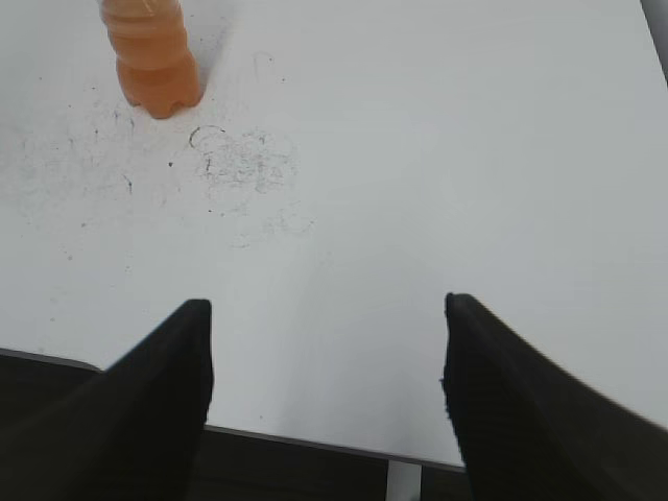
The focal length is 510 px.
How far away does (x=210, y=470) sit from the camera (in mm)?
315

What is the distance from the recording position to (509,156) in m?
0.425

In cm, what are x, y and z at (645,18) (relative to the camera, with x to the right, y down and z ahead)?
(32.9, -22.7, 54.8)

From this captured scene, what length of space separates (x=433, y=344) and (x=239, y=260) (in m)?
0.143

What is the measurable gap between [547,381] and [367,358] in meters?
0.251

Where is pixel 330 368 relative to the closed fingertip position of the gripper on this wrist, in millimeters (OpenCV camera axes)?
(-3, 61, 200)

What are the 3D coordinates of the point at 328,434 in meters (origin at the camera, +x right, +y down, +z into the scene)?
(-0.005, 0.119, 0.301)

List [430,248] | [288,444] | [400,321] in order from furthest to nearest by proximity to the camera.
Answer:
1. [430,248]
2. [400,321]
3. [288,444]

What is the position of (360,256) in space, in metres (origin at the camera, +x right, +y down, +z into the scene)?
(0.017, 0.018, 0.365)

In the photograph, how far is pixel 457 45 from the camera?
0.495 metres

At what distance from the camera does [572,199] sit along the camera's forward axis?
405 millimetres

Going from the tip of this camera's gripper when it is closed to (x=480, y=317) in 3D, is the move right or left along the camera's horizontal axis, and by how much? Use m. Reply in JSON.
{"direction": "right", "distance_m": 0.030}

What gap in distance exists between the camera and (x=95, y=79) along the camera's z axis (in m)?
0.439

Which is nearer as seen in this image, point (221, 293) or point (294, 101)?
point (221, 293)

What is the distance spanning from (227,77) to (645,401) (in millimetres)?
400

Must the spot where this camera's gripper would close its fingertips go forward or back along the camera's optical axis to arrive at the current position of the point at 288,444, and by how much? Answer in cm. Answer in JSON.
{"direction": "forward", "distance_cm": 18.2}

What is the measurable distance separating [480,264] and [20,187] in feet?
1.111

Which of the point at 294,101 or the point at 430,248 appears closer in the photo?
the point at 430,248

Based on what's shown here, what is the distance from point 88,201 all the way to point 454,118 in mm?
300

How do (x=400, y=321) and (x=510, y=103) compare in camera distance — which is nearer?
(x=400, y=321)

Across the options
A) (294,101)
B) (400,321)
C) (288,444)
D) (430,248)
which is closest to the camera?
(288,444)

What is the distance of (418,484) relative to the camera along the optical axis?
30.7cm

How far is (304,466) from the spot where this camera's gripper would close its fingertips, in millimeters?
219

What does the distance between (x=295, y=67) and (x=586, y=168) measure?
26.4 centimetres

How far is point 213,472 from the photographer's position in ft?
1.027

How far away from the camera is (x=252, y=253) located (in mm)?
361

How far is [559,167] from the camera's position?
42.1 centimetres
